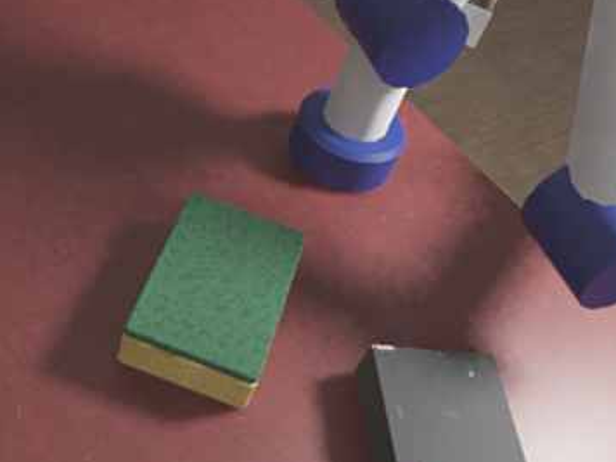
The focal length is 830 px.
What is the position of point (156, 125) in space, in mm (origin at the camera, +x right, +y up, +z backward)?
(-104, 72, -571)

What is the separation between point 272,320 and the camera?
0.445 meters

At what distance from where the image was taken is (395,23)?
0.488 m

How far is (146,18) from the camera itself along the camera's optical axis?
652mm

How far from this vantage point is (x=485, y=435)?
44.1 centimetres

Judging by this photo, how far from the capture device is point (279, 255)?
1.572 feet

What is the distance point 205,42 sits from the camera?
0.652m

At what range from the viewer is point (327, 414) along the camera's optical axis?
0.453 meters

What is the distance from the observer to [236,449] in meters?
0.421

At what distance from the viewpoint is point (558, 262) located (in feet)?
1.569
